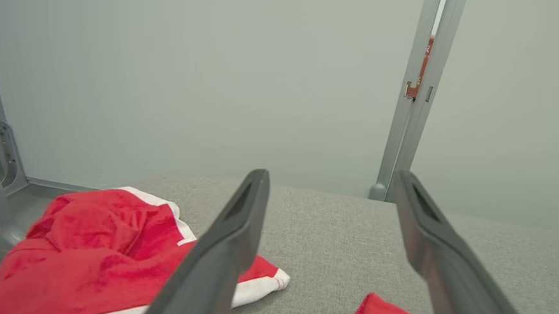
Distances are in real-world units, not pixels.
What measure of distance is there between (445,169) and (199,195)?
23.19 inches

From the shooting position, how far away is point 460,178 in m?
0.727

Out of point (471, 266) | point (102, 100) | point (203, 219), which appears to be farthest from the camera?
point (102, 100)

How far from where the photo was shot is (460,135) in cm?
68.5

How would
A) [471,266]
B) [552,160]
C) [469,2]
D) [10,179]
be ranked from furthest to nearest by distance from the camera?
[10,179]
[552,160]
[469,2]
[471,266]

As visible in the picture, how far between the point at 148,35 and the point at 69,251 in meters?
0.586

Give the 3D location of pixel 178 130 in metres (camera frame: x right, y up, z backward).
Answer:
(-0.248, 0.067, -0.820)

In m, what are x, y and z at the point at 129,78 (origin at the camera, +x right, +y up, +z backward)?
(-0.349, 0.185, -0.786)

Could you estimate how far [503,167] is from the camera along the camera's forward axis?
0.692 m

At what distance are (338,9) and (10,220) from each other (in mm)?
830

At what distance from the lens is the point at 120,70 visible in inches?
30.75

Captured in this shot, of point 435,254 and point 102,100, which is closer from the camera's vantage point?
point 435,254

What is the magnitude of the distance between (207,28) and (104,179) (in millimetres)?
526

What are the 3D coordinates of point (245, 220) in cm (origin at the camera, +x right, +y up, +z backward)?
(-0.9, -1.7, -8.5)

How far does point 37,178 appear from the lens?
3.193 feet

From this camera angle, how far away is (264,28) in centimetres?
67.8

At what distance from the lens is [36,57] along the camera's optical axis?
2.651 ft

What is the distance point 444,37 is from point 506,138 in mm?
281

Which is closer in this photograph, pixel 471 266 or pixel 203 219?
pixel 471 266

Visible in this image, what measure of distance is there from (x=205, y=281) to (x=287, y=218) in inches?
13.47

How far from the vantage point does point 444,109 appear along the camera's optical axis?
2.196 ft

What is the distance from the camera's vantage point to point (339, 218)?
41.8cm

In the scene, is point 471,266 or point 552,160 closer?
point 471,266
